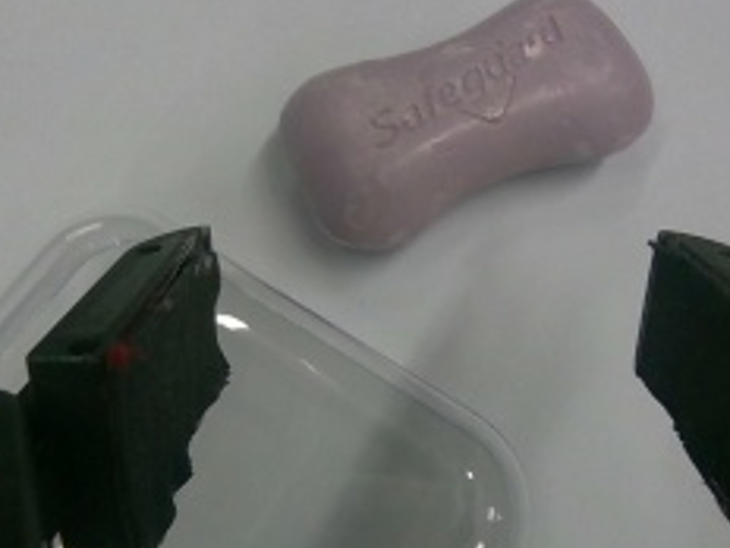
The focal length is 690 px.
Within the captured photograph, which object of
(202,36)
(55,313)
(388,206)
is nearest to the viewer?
(388,206)

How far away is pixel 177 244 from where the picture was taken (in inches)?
3.77

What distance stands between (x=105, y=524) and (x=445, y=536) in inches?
3.99

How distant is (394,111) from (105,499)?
113 millimetres

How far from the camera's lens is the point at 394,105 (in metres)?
0.161

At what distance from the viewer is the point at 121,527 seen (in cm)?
7.3

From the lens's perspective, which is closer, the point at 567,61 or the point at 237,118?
the point at 567,61

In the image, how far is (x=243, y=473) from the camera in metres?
0.165

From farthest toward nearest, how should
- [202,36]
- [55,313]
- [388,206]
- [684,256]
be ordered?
1. [202,36]
2. [55,313]
3. [388,206]
4. [684,256]

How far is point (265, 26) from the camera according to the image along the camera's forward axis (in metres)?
0.213

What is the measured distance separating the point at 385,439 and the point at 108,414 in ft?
0.341

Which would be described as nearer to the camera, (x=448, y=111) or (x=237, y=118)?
(x=448, y=111)

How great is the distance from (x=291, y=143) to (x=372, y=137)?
0.074 ft

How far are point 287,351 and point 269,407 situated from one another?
0.049 feet

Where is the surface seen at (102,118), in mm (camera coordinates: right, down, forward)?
(-79, -47, 204)

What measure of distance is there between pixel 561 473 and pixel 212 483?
8.3cm

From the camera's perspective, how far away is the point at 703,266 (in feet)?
0.286

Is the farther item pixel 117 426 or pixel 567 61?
pixel 567 61

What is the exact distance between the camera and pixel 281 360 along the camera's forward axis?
0.174 meters

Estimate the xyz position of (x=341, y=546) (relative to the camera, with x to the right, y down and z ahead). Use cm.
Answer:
(-0.5, 6.2, 15.8)

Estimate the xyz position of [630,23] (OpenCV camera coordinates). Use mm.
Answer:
(81, -77, 206)

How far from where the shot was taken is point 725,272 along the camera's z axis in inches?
3.35

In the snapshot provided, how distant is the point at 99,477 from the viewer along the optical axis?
0.236 feet
